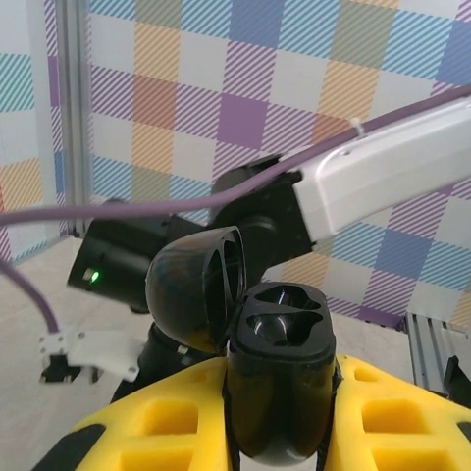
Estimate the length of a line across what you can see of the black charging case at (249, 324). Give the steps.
True size ≈ 4.7 cm
Edges: (195, 233), (320, 444)
Size in the image = √((320 − 195)² + (444 − 233)²) = 245 px
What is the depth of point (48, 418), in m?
0.44
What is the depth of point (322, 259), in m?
0.78
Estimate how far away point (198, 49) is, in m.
0.68
